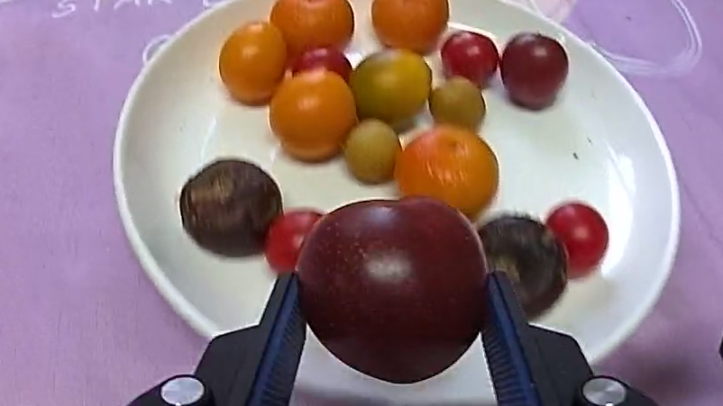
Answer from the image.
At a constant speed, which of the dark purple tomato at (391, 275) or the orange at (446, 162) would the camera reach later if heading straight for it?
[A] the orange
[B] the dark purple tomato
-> A
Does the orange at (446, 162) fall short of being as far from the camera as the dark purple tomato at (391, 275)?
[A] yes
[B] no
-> B
